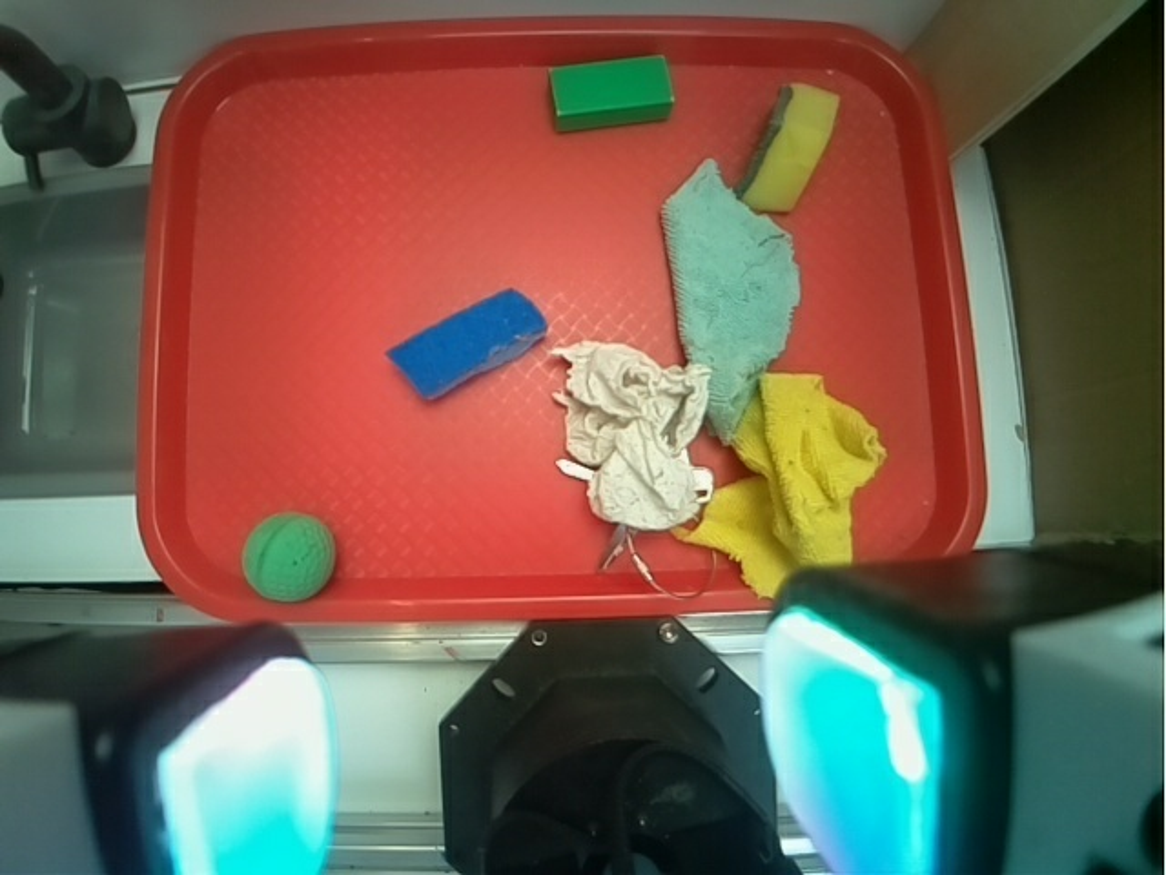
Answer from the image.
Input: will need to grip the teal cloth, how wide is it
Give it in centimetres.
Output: 6 cm
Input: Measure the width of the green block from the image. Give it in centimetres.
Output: 3 cm
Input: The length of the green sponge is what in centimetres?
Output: 6 cm
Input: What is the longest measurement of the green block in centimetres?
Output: 6 cm
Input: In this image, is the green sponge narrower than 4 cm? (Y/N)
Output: Y
